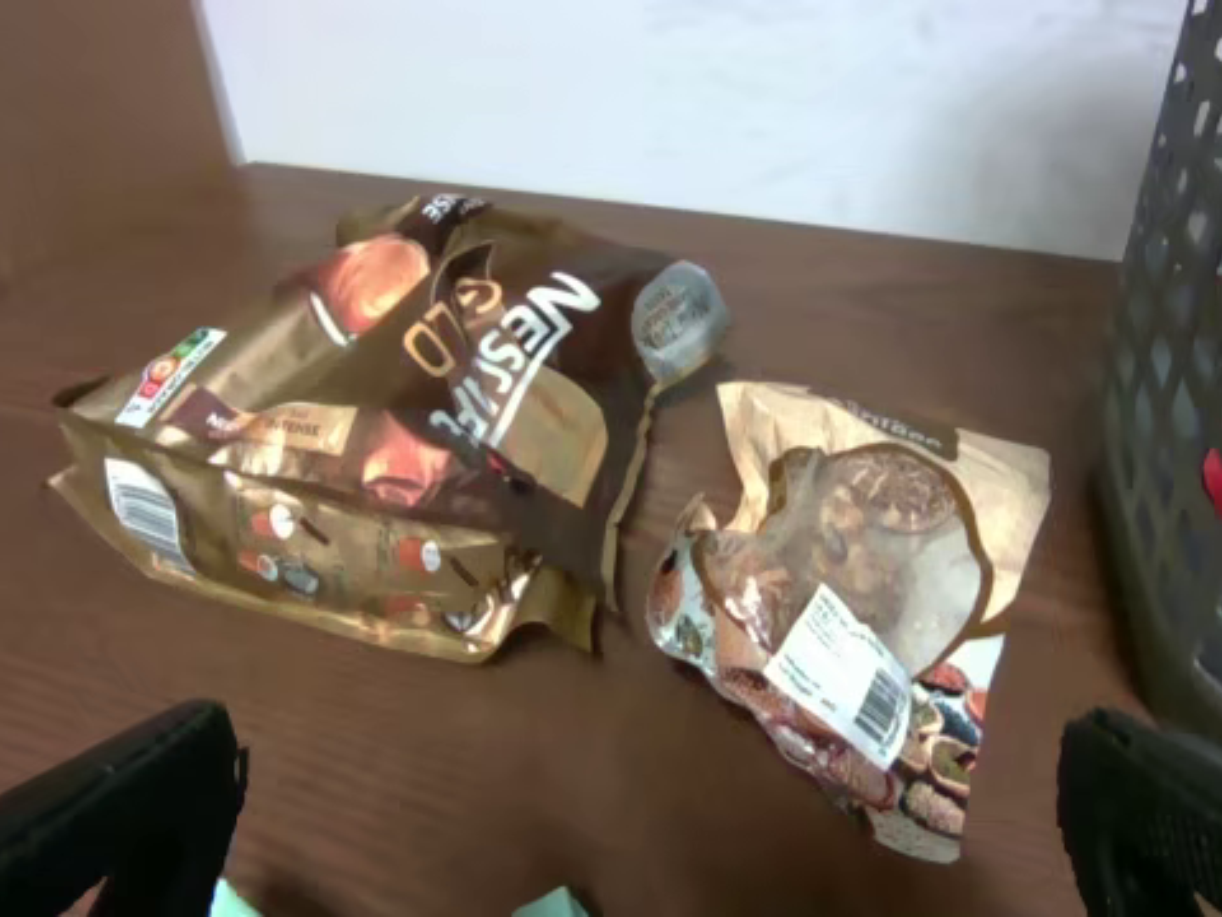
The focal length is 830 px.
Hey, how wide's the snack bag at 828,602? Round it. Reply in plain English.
5 in or so.
